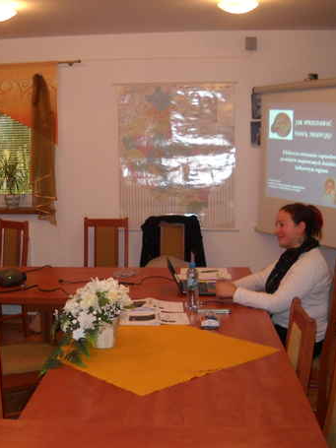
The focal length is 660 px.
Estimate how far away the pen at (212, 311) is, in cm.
329.0
